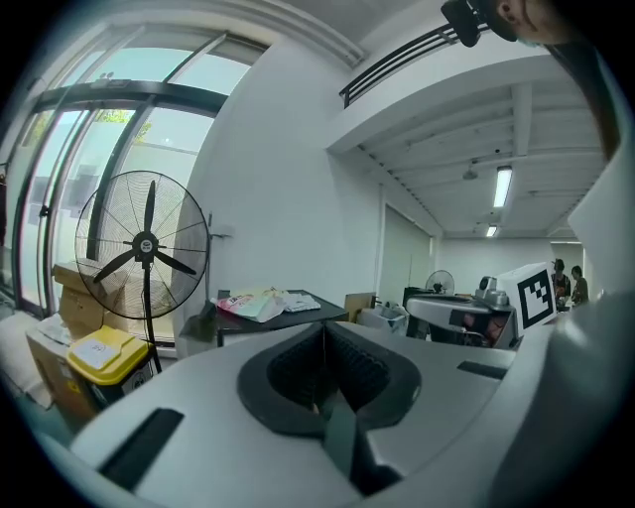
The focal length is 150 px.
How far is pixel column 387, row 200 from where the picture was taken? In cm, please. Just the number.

245.9

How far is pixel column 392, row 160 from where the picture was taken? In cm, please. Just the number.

188.2

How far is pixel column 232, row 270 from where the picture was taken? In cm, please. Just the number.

104.7

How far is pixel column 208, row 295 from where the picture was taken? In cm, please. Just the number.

92.5

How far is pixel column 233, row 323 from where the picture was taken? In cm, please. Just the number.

45.7

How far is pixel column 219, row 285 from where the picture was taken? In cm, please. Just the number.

98.7

